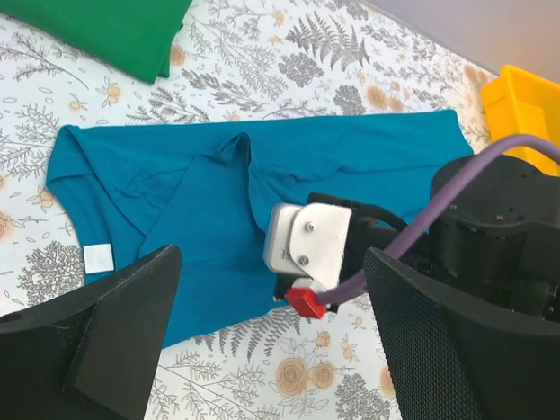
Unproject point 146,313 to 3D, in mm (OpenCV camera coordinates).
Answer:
(-43, 33, 111)

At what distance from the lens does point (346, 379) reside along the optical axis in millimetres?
416

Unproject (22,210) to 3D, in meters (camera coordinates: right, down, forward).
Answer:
(-0.231, 0.001, 0.307)

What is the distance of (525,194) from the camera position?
17.7cm

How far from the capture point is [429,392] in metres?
0.087

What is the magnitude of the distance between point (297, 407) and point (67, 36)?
1.503 ft

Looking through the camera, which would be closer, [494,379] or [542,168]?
[494,379]

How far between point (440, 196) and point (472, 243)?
0.147 feet

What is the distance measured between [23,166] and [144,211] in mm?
113

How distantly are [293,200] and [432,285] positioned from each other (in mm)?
335

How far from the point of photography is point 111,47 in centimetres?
36.5

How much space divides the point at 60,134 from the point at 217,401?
0.988 ft

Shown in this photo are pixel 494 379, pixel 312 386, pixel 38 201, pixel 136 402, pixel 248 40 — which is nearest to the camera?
pixel 494 379

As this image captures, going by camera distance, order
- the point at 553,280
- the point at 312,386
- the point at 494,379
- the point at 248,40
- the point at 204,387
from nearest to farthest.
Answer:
the point at 494,379, the point at 553,280, the point at 204,387, the point at 312,386, the point at 248,40

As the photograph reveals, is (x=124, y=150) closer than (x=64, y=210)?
No

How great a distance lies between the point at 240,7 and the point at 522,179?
1.427 feet

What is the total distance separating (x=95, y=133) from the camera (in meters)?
0.345

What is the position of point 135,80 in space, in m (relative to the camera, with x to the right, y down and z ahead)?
(-0.161, -0.143, 0.386)

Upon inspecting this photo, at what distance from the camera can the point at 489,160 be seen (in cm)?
16.7

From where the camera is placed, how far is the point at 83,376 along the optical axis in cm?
7.5

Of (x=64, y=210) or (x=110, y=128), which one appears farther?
(x=110, y=128)

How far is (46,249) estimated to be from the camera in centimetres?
30.8

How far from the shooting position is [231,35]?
1.515 feet
